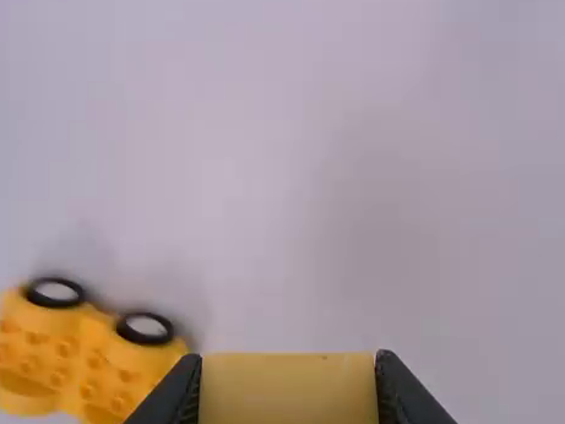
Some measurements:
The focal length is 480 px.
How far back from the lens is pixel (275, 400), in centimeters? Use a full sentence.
In this image, the depth of pixel (275, 400) is roughly 8.5 cm.
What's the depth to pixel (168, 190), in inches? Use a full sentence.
Seen from the camera, pixel (168, 190) lies at a depth of 8.9 in.
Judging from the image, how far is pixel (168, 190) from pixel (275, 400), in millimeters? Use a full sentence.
The vector from pixel (168, 190) to pixel (275, 400) has a length of 156 mm.
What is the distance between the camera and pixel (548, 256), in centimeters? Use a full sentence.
In this image, the depth of pixel (548, 256) is roughly 20.7 cm.
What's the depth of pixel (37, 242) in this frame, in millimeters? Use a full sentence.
The camera sees pixel (37, 242) at a depth of 239 mm.
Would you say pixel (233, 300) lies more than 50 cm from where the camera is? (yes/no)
no
